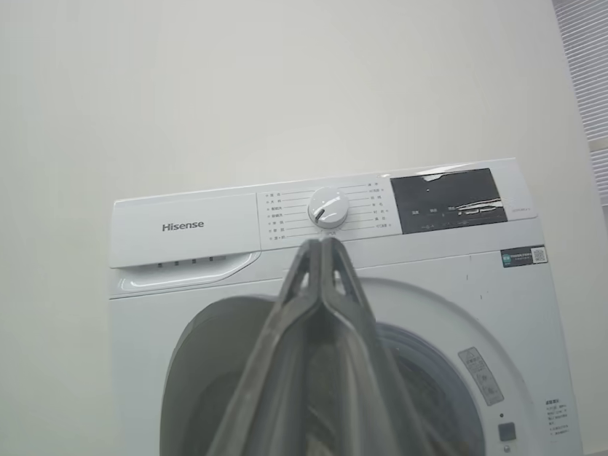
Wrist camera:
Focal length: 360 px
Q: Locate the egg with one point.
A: No egg in view.
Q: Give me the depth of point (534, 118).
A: 45.2 inches.
